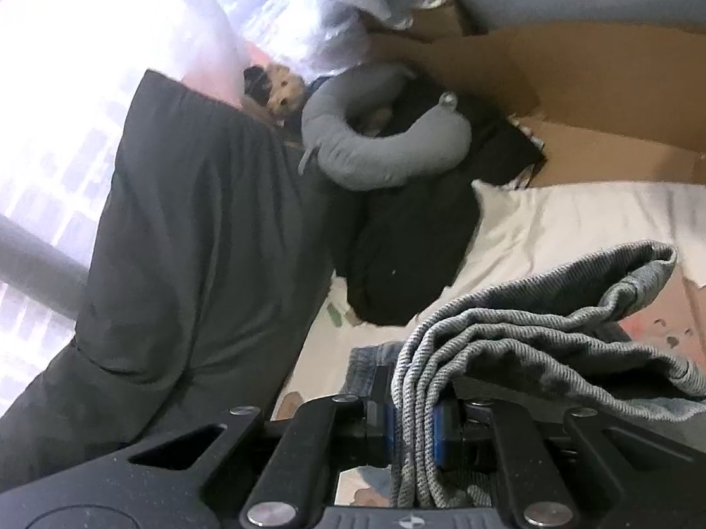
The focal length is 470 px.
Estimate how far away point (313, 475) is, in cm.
6.6
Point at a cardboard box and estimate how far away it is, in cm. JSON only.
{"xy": [620, 102], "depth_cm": 63.6}
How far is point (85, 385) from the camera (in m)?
0.660
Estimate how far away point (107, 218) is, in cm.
67.6
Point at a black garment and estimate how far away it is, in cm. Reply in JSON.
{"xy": [399, 244], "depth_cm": 74.2}
